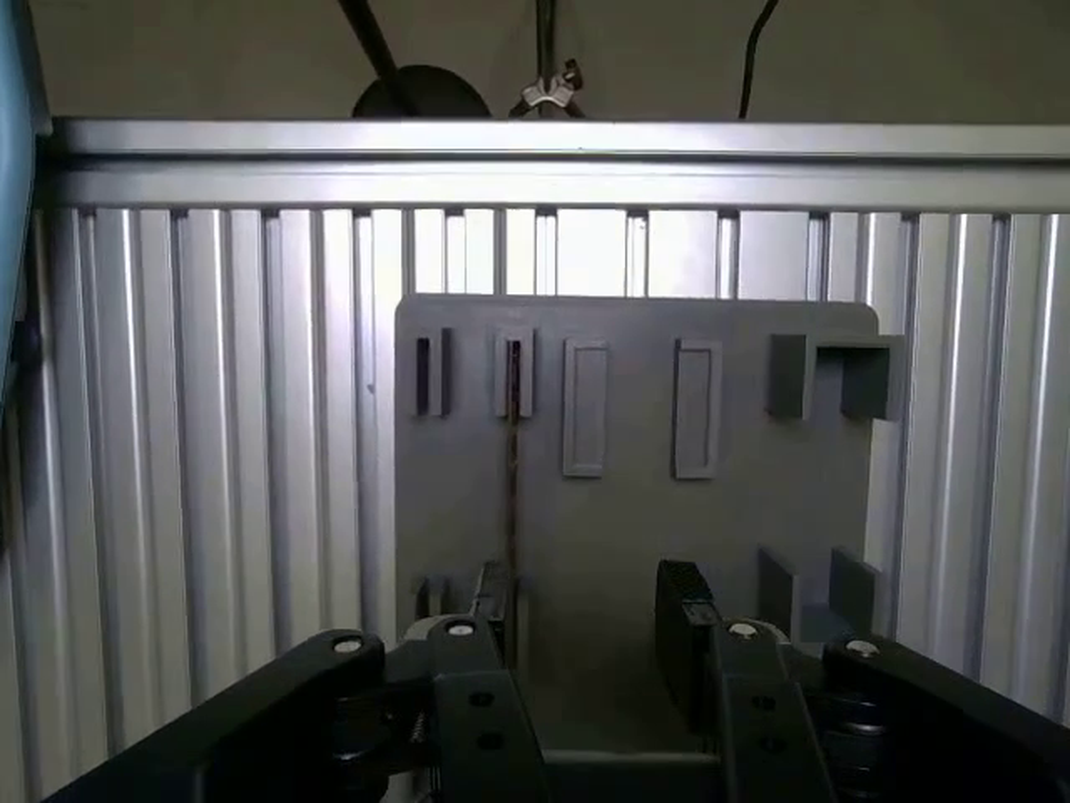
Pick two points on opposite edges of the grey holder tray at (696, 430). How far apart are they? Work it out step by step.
Physical size ≈ 20.4 cm
Edges: (397, 520), (863, 527)
Size in the image = √((863 − 397)² + (527 − 520)²) = 466 px
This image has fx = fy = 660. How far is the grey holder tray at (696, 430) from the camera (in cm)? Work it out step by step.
Distance = focal length × physical size ÷ size in the image = 660 × 20.4 ÷ 466 = 28.9 cm
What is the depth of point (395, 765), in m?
0.101
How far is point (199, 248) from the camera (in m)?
0.285
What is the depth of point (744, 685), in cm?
9.1
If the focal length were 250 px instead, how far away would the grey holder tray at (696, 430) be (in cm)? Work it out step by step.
Distance = focal length × physical size ÷ size in the image = 250 × 20.4 ÷ 466 = 10.9 cm
